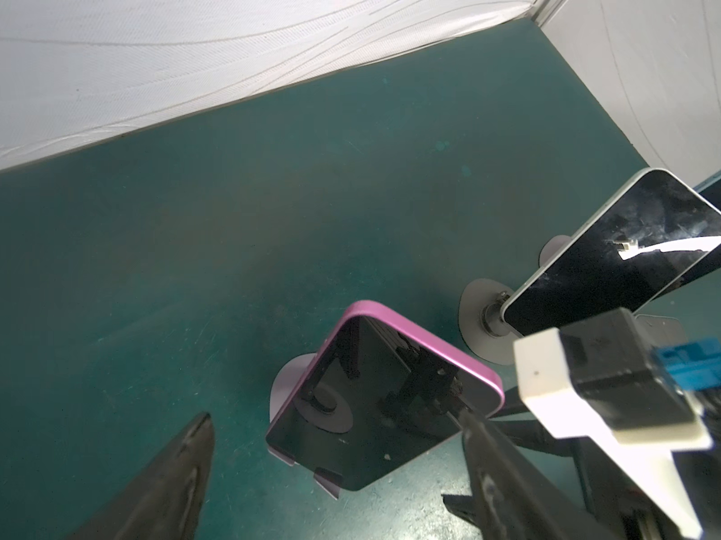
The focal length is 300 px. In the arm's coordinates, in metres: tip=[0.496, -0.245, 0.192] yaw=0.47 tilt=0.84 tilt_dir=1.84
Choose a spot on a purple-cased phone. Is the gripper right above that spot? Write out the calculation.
Purple-cased phone: pixel (385, 387)
Spot straight below the gripper: (311, 412)
Error right in the image ≈ 0.026 m
Error up in the image ≈ 0.012 m
Image right, in the arm's axes = (cos(yaw), sin(yaw)) = (cos(0.47), sin(0.47)) = (0.892, 0.453)
Image up, in the arm's axes = (-sin(yaw), cos(yaw)) = (-0.453, 0.892)
Move = error right × image right + error up × image up = 0.026 × (0.892, 0.453) + 0.012 × (-0.453, 0.892) = (0.018, 0.022) m
New position = tip + move = (0.496, -0.245) + (0.018, 0.022) = (0.514, -0.223) m
Distance to move = √(0.018² + 0.022²) = 0.028 m
Lined up (within 0.02 m)? 0.028 ≥ 0.02, so no
